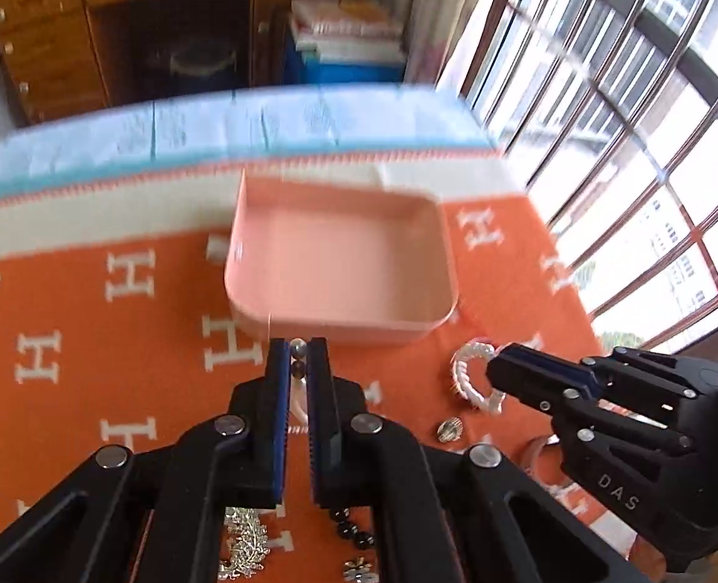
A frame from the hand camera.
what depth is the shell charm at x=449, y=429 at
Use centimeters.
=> ~29.4cm
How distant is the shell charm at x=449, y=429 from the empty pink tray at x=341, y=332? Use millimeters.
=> ~121mm
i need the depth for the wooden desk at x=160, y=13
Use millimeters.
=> ~955mm
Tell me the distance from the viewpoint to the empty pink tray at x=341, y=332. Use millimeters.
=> ~283mm
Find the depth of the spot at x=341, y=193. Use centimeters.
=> ~33.1cm
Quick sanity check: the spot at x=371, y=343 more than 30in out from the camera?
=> No
